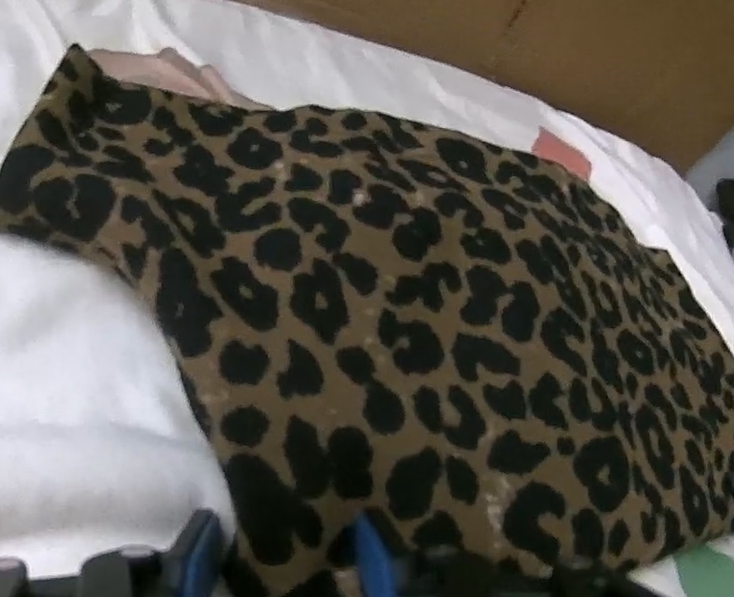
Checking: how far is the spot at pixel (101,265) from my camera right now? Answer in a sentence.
From the lens, the spot at pixel (101,265) is about 178 millimeters away.

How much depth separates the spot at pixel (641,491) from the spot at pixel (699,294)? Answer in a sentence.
The spot at pixel (699,294) sits deeper in the scene than the spot at pixel (641,491), by 161 millimeters.

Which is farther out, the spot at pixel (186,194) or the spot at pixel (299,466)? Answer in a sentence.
Between the spot at pixel (186,194) and the spot at pixel (299,466), the one lying at greater depth is the spot at pixel (186,194).

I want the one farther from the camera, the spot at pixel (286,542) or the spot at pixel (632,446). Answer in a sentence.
Of the two, the spot at pixel (286,542) and the spot at pixel (632,446), the farther is the spot at pixel (632,446).

